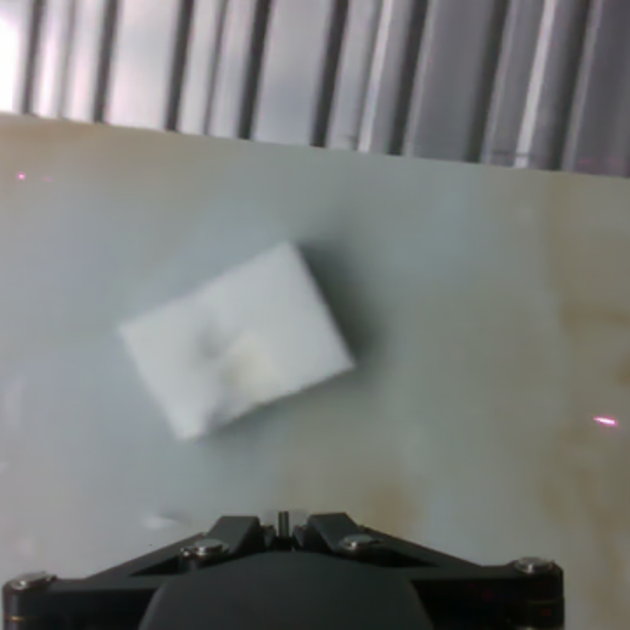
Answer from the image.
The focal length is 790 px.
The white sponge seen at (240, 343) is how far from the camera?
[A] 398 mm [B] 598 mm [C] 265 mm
[A] 398 mm
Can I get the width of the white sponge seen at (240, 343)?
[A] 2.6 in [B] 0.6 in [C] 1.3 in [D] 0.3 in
[A] 2.6 in
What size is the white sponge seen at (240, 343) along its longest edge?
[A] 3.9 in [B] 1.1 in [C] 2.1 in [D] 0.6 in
[A] 3.9 in
